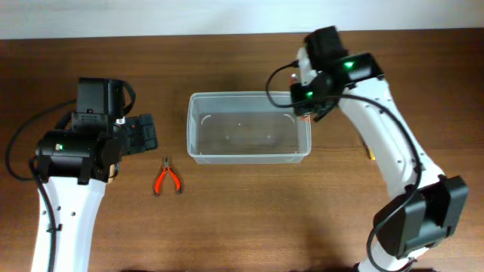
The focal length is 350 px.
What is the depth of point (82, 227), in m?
0.410
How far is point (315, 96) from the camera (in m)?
0.669
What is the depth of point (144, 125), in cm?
63.4
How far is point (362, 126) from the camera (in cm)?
52.1
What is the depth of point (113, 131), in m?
0.504
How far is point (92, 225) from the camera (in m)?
0.438
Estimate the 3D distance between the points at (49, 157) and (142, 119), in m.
0.229
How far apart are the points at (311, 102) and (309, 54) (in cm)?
10.0
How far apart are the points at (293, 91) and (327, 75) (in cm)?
16.7
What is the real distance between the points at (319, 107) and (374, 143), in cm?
21.6
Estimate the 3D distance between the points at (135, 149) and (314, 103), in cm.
35.2
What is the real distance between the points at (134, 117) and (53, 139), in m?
0.189
